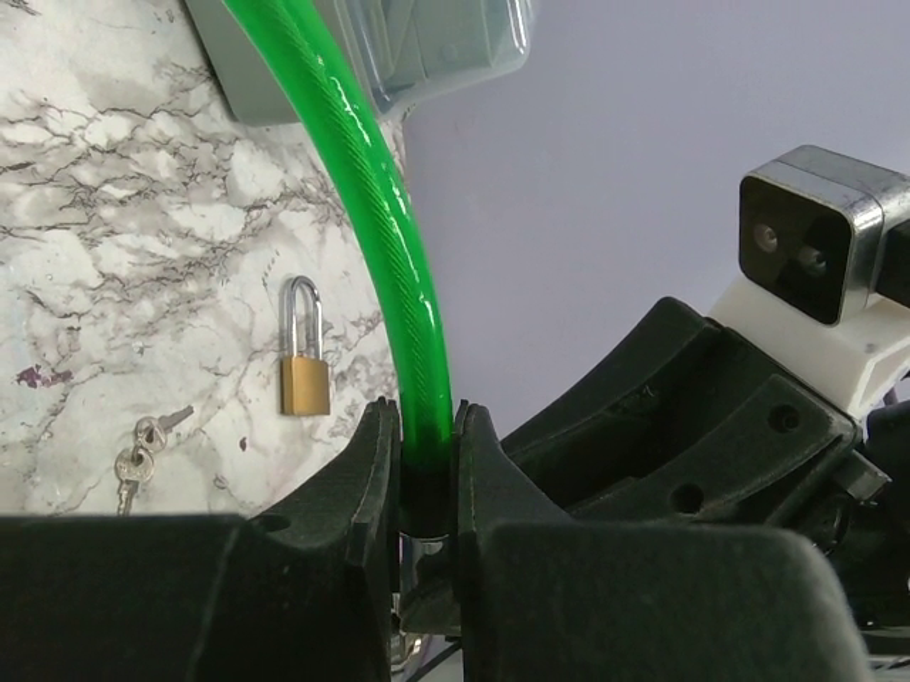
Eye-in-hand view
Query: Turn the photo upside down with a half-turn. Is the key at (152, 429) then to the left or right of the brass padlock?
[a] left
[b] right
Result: b
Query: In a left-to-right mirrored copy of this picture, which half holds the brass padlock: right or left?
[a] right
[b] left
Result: a
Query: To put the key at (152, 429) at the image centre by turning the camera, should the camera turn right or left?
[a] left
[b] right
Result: a
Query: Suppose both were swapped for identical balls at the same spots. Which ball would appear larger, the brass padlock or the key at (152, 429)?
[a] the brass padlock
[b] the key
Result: b
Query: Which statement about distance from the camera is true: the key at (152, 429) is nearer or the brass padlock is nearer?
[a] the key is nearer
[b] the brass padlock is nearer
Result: a
